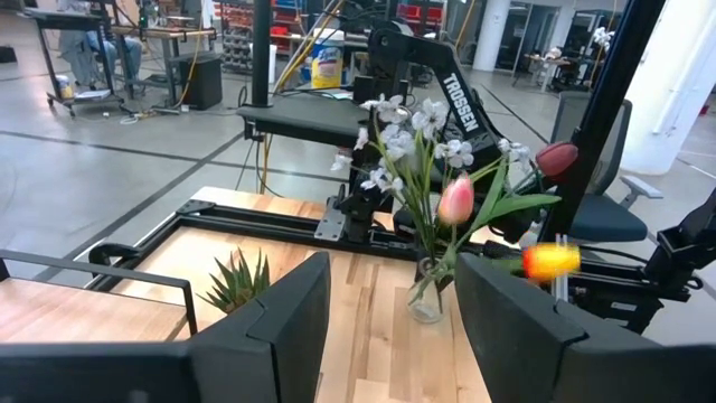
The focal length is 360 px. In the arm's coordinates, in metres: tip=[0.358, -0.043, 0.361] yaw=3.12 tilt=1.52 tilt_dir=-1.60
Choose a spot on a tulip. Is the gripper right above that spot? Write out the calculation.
Tulip: at (459, 194)
Where the gripper would land: below the picture
Error right in the picture ≈ 0.130 m
Error up in the picture ≈ 0.340 m
Picture right, in the arm's axes = (cos(yaw), sin(yaw)) = (cos(3.12), sin(3.12)) = (-1.000, 0.022)
Picture up, in the arm's axes = (-sin(yaw), cos(yaw)) = (-0.022, -1.000)
Move = error right · picture right + error up · picture up = 0.130 · (-1.000, 0.022) + 0.340 · (-0.022, -1.000) = (-0.137, -0.337) m
Goal = tip + move = (0.358, -0.043) + (-0.137, -0.337) = (0.221, -0.380) m
Distance to move = √((-0.137)² + (-0.337)²) = 0.364 m
Lined up (within 0.02 m)? 0.364 ≥ 0.02, so no
